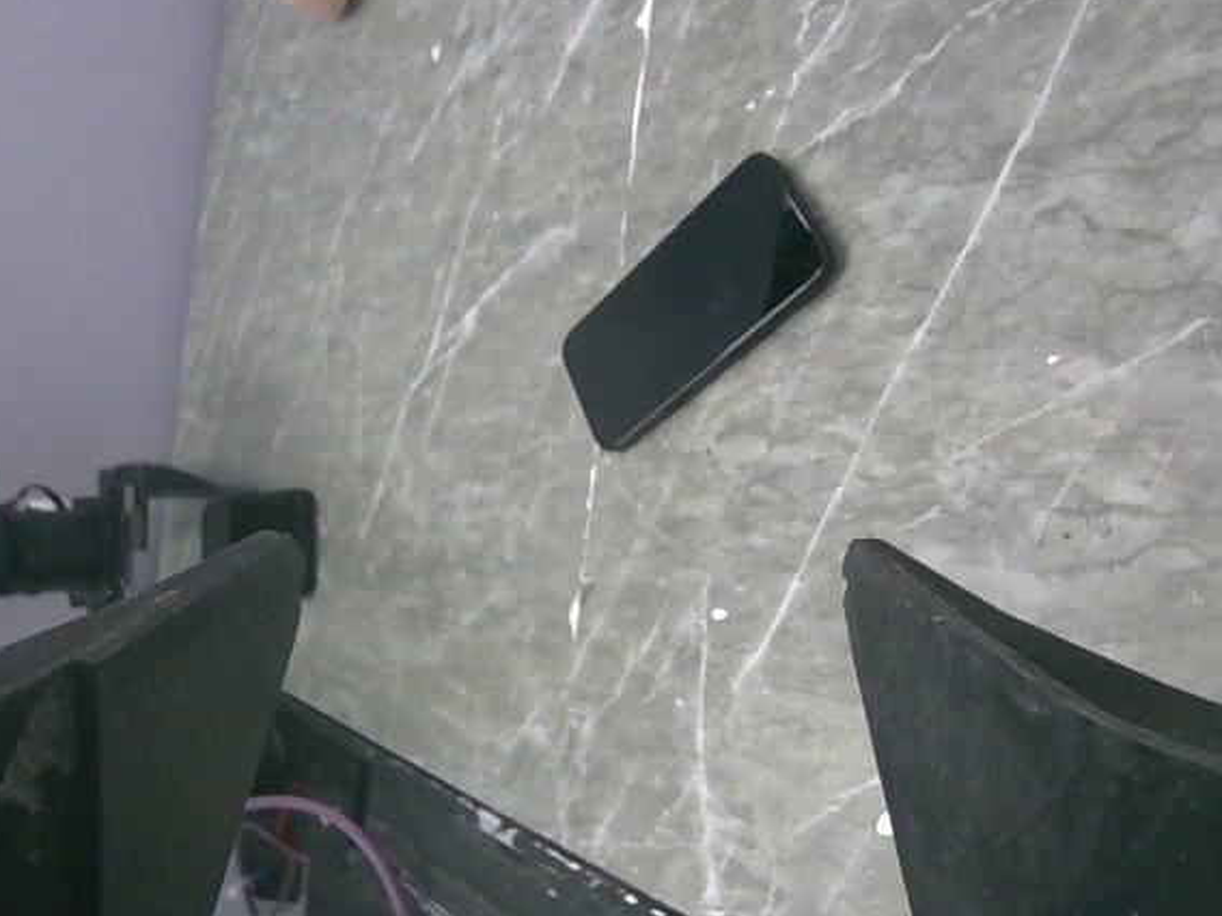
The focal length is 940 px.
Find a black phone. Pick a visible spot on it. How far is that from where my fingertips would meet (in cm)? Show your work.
Where the fingertips would meet: at (566, 548), depth ≈ 14.9 cm
Black phone: at (742, 264), depth ≈ 40.5 cm
Forward = object depth - fingertip depth = 40.5 - 14.9 = 25.6 cm
Right of the fingertips ≈ 6.6 cm
Down from the fingertips ≈ -9.1 cm
Straight-line distance = sqrt(forward^2 + right^2 + down^2) = sqrt(25.6^2 + 6.6^2 + (-9.1)^2) = 28.0 cm
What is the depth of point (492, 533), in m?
0.514
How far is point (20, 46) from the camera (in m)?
0.738
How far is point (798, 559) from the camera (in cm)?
38.4
